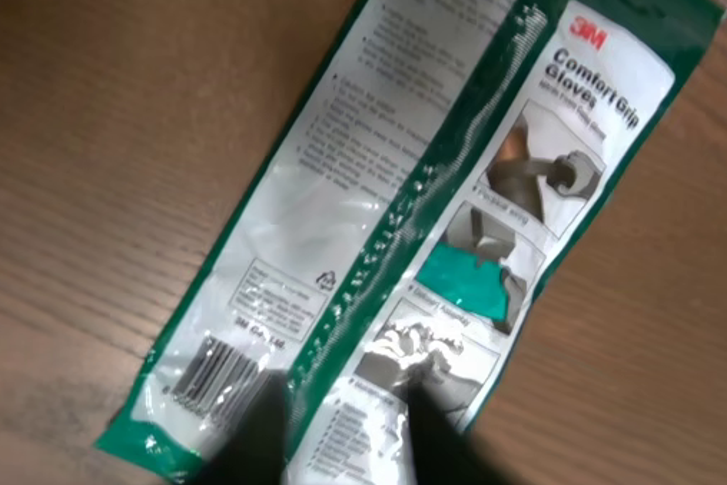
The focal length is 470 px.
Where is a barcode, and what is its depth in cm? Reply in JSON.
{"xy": [216, 388], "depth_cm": 19.2}
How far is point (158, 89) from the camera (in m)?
0.189
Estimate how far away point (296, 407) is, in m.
0.195
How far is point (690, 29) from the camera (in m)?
0.196
